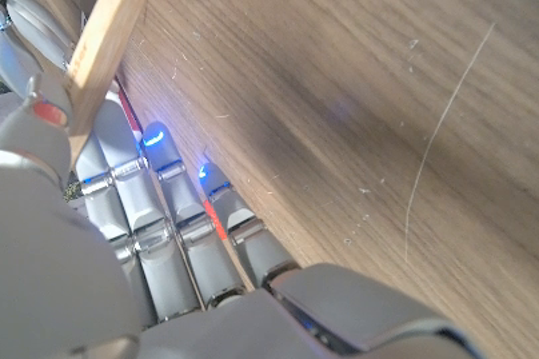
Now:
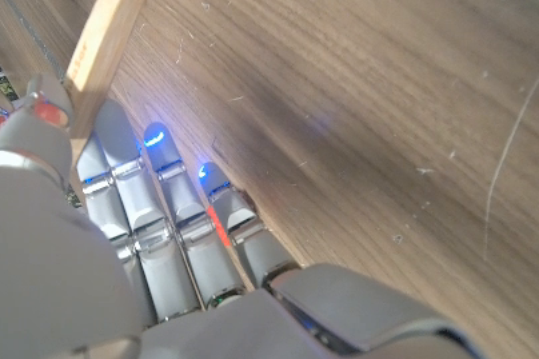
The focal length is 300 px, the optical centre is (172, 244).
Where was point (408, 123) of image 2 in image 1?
[352, 153]
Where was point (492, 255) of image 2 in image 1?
[411, 258]
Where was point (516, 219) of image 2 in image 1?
[425, 232]
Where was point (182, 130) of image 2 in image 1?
[177, 136]
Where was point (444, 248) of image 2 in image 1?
[379, 251]
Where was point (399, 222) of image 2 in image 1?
[348, 228]
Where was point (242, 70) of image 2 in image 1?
[227, 93]
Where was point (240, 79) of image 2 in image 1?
[226, 101]
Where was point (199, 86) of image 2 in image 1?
[192, 101]
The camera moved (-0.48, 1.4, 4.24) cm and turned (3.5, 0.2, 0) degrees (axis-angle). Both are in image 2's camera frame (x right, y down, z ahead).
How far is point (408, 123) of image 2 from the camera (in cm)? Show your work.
Match in image 1: (352, 153)
Lens distortion: small, but non-square pixels can throw off triangulation
Estimated depth ≈ 14.7 cm
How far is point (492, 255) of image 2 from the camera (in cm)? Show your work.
Match in image 1: (411, 258)
Lens distortion: small
Without the rotation = (411, 258) rotated by (-3.5, -0.2, 0) degrees = (410, 276)
Shift in x = 410 - 492 = -82 px
Pixels from centre = 410 - 172 = 238 px
Depth = (focal length · move right - pixels from centre · move ahead) / shift = (300 · (-0.48) - 238 · 4.24) / (-82) = (-144 - 1009.12) / (-82) = -1153.12 / (-82) = 14.1 cm
